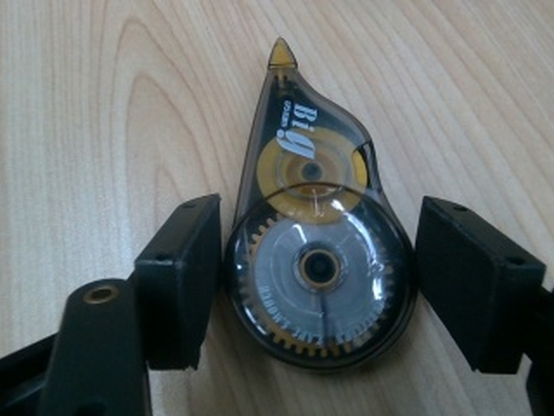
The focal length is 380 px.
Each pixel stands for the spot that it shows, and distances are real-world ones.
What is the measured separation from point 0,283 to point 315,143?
0.095 m

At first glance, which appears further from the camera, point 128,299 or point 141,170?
point 141,170

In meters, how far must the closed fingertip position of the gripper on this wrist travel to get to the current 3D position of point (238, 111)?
0.049

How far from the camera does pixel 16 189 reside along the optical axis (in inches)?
4.58

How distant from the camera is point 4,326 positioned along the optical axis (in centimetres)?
10.1

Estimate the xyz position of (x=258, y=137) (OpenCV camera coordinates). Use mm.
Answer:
(-5, -18, 97)

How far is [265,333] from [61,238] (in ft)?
0.230

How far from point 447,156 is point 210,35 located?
0.318ft

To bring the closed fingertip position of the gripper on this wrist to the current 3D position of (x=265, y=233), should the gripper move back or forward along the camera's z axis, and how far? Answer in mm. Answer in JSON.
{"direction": "back", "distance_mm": 27}

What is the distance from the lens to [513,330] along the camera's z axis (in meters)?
0.067

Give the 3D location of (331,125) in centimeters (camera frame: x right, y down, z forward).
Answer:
(1.4, -2.1, 9.8)

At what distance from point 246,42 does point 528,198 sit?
0.112 m

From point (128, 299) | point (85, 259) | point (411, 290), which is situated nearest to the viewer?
point (128, 299)

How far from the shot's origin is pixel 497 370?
7.0cm

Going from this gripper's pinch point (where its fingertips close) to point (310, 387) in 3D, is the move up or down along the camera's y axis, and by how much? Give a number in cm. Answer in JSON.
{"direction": "down", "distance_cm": 4.0}

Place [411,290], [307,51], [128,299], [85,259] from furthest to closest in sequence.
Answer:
[307,51] > [85,259] > [411,290] > [128,299]

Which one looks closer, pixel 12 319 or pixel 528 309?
pixel 528 309

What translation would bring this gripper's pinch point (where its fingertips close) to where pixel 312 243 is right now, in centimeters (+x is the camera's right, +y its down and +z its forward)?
(-0.2, 0.1, -2.9)

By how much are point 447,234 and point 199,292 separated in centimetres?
5.3

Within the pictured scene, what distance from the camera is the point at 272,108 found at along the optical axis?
99 mm

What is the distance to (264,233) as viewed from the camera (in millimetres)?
85

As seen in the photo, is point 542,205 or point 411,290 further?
point 542,205

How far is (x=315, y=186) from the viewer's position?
0.284ft

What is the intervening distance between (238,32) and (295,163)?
79 mm

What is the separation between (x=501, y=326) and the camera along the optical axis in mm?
67

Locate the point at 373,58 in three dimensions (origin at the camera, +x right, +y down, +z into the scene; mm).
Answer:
(36, -56, 140)

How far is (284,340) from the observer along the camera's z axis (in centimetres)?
7.9
